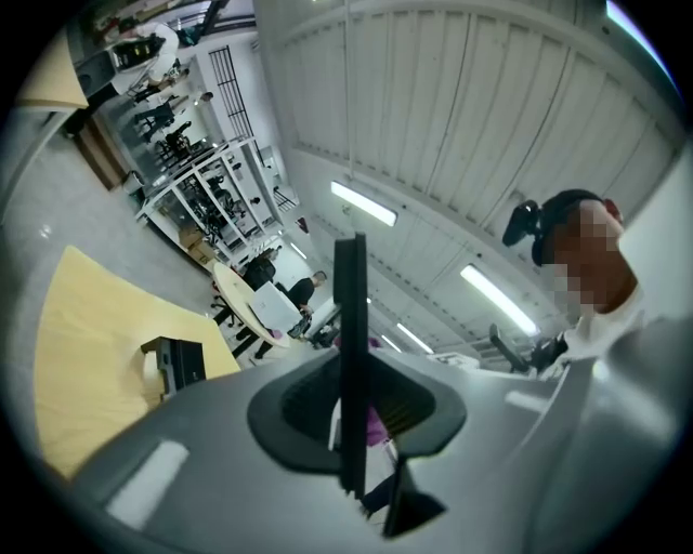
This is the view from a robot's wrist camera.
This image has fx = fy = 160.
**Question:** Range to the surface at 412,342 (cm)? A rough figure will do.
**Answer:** About 469 cm.

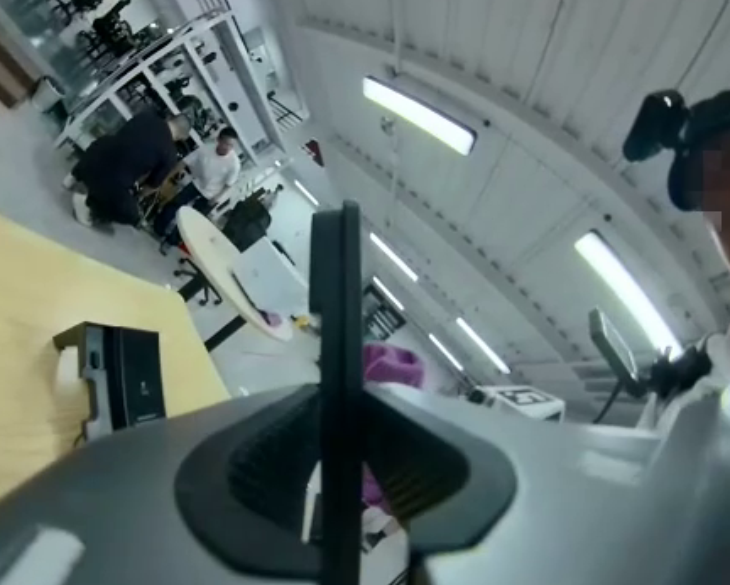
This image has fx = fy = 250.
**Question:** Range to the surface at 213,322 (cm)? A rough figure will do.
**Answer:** About 233 cm.

